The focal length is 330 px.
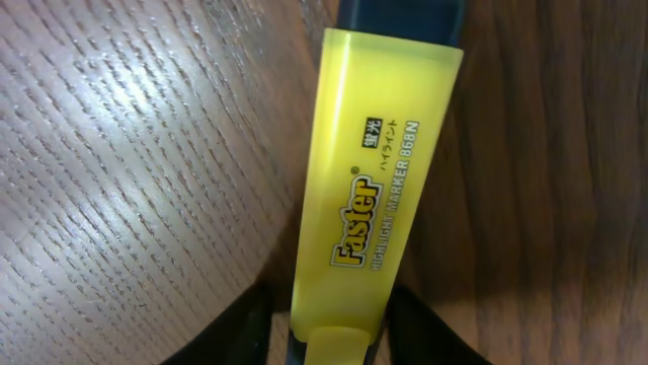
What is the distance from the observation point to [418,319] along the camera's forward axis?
0.07 m

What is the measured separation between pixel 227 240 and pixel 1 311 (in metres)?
0.07

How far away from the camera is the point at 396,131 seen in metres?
0.06

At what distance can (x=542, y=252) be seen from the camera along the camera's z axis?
94 mm

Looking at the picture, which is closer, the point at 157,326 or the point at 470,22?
the point at 470,22

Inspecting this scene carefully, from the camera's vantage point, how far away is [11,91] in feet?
0.23

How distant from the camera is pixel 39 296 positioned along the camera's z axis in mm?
94

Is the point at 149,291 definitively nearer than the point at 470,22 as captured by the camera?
No

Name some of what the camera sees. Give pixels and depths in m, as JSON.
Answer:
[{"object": "yellow highlighter", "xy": [375, 173], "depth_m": 0.066}]

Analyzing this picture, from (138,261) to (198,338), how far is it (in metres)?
0.04

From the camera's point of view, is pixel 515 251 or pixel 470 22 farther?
pixel 515 251

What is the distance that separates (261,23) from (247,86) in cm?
1.3

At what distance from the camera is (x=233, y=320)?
0.226 ft

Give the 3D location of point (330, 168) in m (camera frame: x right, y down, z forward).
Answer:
(0.001, -0.003, 0.066)

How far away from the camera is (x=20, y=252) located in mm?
88

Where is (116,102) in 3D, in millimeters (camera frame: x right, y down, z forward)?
(-47, -18, 72)

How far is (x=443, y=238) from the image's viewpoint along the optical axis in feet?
0.29

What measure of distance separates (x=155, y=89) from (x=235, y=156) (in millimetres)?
22
